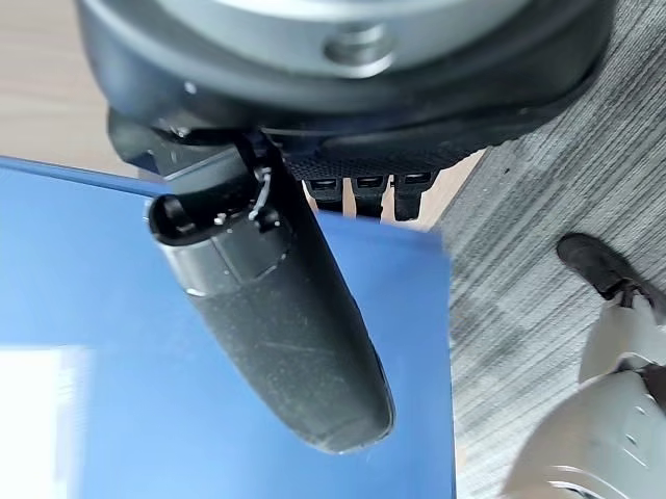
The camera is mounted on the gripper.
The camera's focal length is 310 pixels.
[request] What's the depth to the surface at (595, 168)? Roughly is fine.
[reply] 21 inches
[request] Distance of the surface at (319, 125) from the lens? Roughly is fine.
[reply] 2 inches
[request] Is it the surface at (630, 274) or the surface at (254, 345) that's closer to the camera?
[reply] the surface at (254, 345)
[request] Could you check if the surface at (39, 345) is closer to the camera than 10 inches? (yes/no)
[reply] yes
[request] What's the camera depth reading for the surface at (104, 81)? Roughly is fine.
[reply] 2 inches
